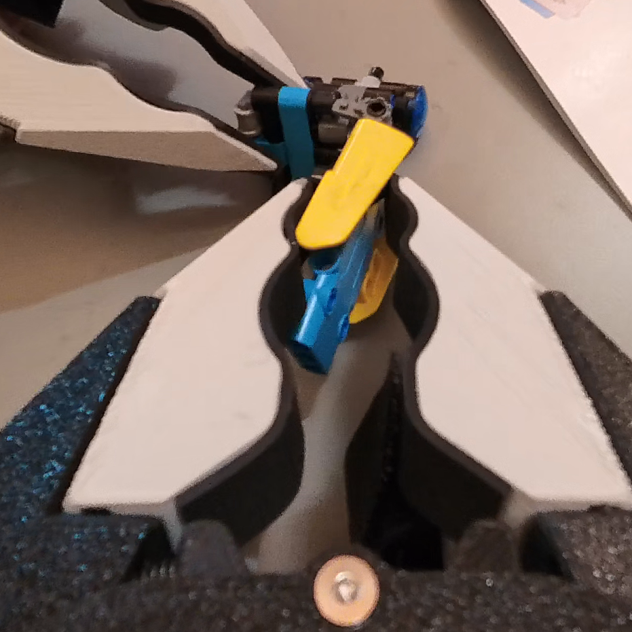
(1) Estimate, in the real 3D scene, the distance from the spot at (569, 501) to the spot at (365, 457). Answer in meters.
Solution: Approximately 0.088 meters.
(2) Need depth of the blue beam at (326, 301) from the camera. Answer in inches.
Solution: About 4.8 inches.
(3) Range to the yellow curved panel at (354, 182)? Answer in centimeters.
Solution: About 12.3 centimeters from the camera.
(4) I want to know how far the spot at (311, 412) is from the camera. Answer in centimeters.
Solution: The depth is 15.7 centimeters.
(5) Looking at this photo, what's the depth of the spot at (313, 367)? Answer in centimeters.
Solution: About 13.6 centimeters from the camera.
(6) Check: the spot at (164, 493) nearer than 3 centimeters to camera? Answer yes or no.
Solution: no
